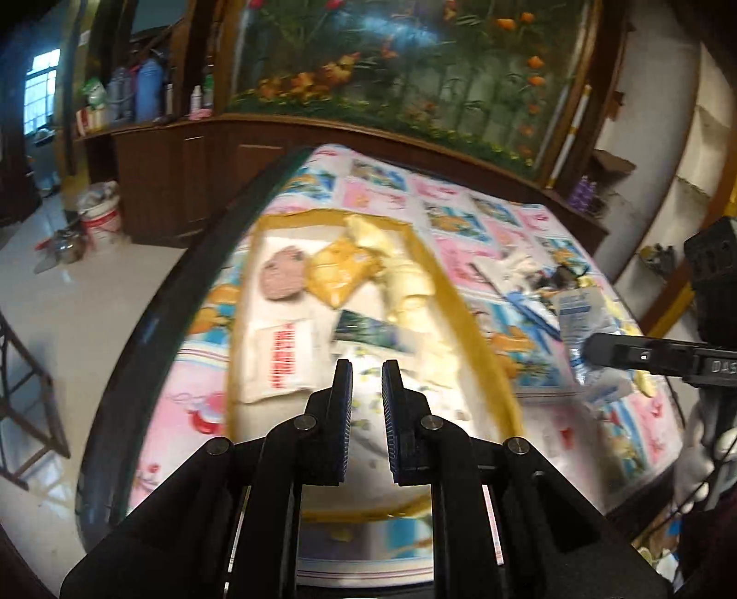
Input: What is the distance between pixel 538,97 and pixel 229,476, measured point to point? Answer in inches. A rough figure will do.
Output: 72 inches
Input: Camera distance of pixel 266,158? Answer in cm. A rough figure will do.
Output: 123 centimeters
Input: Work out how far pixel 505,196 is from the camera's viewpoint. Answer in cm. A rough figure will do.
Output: 137 centimeters
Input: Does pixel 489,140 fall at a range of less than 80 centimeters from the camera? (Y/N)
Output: N
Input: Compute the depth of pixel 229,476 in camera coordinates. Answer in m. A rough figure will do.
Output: 0.06 meters
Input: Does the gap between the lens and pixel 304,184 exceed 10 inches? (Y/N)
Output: Y
